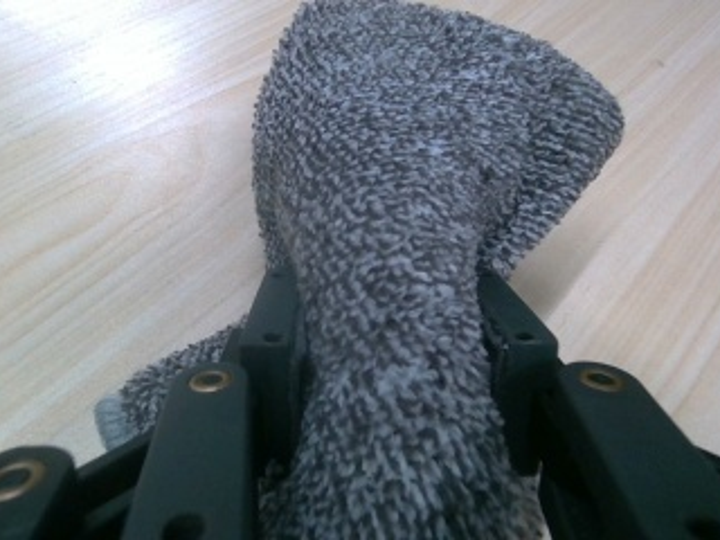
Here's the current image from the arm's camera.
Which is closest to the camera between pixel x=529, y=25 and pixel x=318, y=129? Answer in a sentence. Looking at pixel x=529, y=25 and pixel x=318, y=129, what sits nearer the lens is pixel x=318, y=129.
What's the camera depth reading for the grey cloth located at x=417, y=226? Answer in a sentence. The camera sees the grey cloth located at x=417, y=226 at a depth of 8.1 centimeters.
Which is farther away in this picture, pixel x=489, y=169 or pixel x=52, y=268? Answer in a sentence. Given pixel x=489, y=169 and pixel x=52, y=268, the farther one from the lens is pixel x=52, y=268.
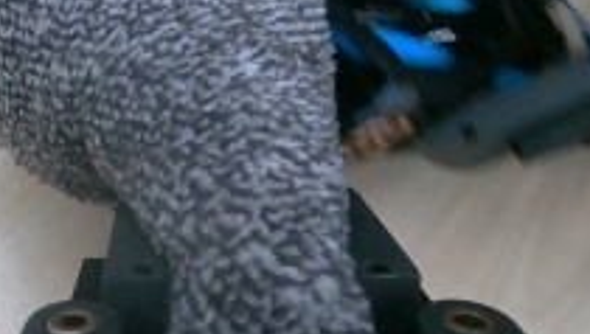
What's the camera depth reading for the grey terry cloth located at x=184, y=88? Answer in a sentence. The camera sees the grey terry cloth located at x=184, y=88 at a depth of 8.1 centimeters.
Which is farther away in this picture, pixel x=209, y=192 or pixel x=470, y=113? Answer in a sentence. Given pixel x=209, y=192 and pixel x=470, y=113, the farther one from the lens is pixel x=470, y=113.
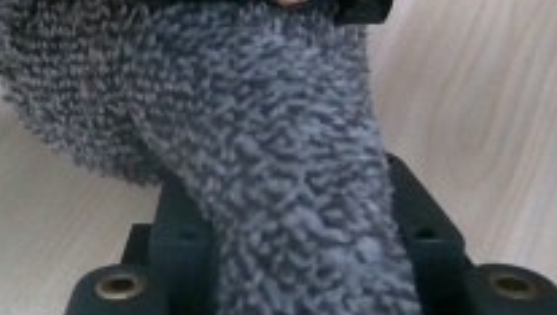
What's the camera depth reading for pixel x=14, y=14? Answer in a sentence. The camera sees pixel x=14, y=14 at a depth of 9.5 centimeters.
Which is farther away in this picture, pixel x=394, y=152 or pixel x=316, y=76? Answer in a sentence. Given pixel x=394, y=152 and pixel x=316, y=76, the farther one from the lens is pixel x=394, y=152.
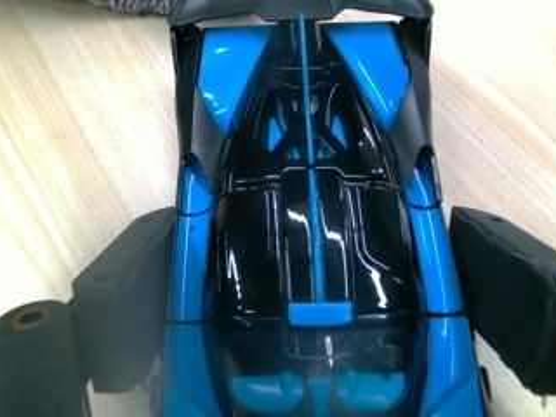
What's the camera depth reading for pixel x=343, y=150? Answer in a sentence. The camera sees pixel x=343, y=150 at a depth of 8.1 centimeters.
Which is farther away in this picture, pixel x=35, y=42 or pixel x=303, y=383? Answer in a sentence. Given pixel x=35, y=42 and pixel x=303, y=383, the farther one from the lens is pixel x=35, y=42.
